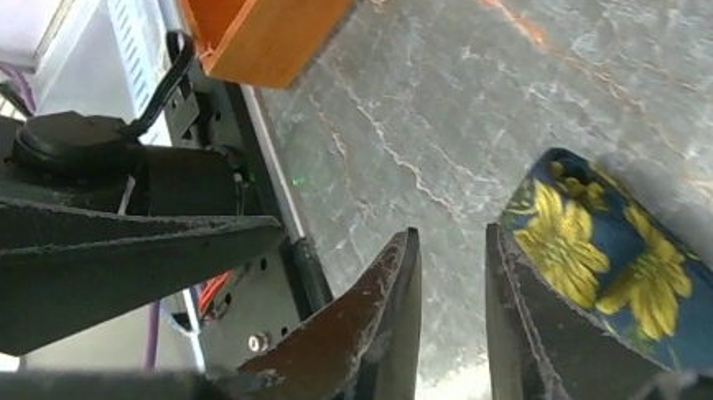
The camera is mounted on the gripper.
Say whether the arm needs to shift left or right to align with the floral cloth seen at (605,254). right
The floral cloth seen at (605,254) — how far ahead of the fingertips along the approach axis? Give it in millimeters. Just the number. 34
